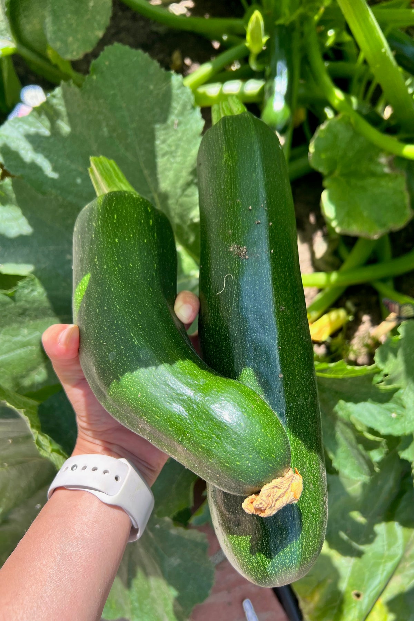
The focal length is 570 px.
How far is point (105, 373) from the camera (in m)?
0.29
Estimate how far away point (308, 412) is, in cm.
31.8
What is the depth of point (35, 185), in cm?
40.0
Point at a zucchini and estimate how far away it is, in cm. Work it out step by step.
Position in the image: (260, 336)
Edge pixels: (234, 116), (287, 582)
Apparent size = sqrt((287 - 234)^2 + (582 - 116)^2) = 469 px
Physical size: about 26.8 cm
Distance = focal length * physical size / apparent size = 570 * 26.8 / 469 = 32.6 cm
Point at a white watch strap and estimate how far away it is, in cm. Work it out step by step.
Position in the image: (109, 485)
Edge pixels: (65, 462), (153, 508)
Apparent size = sqrt((153 - 65)^2 + (508 - 462)^2) = 99 px
Physical size: about 5.9 cm
Distance = focal length * physical size / apparent size = 570 * 5.9 / 99 = 34.0 cm
